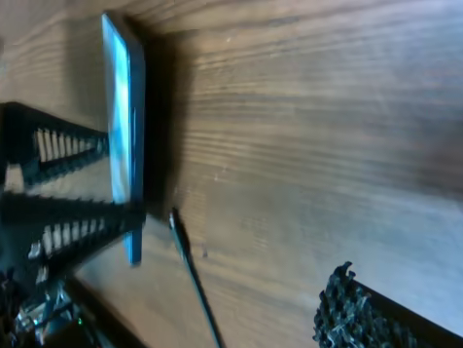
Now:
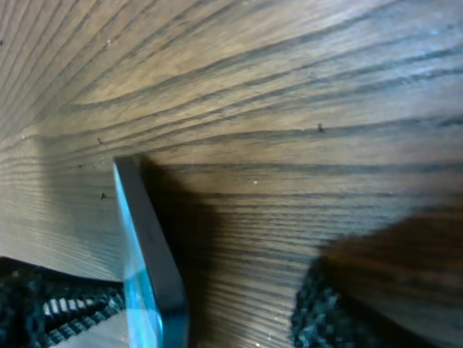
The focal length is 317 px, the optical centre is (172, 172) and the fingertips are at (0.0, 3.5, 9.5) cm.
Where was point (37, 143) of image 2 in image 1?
[64, 27]
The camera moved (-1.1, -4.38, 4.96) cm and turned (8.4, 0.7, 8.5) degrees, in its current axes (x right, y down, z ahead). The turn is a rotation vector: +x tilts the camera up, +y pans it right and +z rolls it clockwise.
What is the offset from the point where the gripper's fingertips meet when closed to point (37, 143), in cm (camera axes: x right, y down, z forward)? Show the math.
Match in image 1: (64, 27)
Lens distortion: small
With the camera's turn undone = (64, 27) rotated by (-8.4, -0.7, -8.5) degrees = (49, 96)
Shift in y = 96 - 143 = -47 px
Pixels from centre = 96 - 172 = -76 px
Depth = (focal length * move down - pixels from centre * move ahead) / shift = (317 * (-4.38) - (-76) * 4.96) / (-47) = (-1388.46 - (-376.96)) / (-47) = -1011.5 / (-47) = 21.5 cm
Right of the camera = (x - centre x) * depth / focal length = (37 - 172) * 21.5 / 317 = -9.2 cm
Down from the camera = (y - centre y) * depth / focal length = (143 - 172) * 21.5 / 317 = -2.0 cm
From the fingertips = (right, down, depth) - fingertips = (-9.2, -2.0, 21.5) - (0.0, 3.5, 9.5) = (-9.2, -5.5, 12.0) cm
Between the fingers? no
